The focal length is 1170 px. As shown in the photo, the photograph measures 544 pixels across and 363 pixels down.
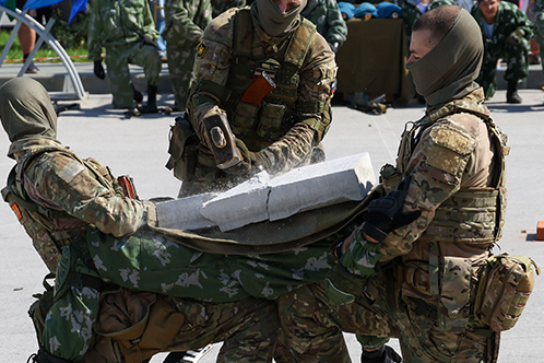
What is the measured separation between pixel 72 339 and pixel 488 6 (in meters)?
9.72

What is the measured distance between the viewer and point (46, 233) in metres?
4.59

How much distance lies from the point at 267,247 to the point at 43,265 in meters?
3.30

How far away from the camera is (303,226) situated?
4445 mm

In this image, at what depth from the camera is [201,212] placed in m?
4.51

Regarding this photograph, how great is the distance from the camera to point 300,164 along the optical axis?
5479 mm

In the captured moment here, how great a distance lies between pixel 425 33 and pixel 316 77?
1.56 metres

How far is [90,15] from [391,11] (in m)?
3.49

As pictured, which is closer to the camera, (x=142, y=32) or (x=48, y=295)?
(x=48, y=295)

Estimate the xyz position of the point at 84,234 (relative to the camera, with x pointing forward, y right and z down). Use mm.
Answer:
(4473, -715, 202)

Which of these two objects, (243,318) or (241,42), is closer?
(243,318)

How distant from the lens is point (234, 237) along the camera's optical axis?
449 cm

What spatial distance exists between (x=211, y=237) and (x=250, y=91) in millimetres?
1233

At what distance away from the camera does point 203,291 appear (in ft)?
14.5

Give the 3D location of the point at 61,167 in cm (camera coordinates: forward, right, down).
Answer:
(428, -77, -5)

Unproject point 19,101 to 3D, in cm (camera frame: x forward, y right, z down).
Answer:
(444, -96, -30)

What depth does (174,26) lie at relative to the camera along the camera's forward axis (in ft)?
42.5

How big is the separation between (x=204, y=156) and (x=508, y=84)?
8828 millimetres

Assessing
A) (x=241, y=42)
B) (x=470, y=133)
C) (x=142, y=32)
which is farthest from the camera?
(x=142, y=32)

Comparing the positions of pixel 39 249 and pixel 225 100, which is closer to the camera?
pixel 39 249

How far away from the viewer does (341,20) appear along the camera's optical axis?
1310 cm

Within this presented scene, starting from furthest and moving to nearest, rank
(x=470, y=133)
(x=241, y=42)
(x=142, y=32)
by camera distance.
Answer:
(x=142, y=32) > (x=241, y=42) > (x=470, y=133)

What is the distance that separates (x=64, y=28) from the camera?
19.3m
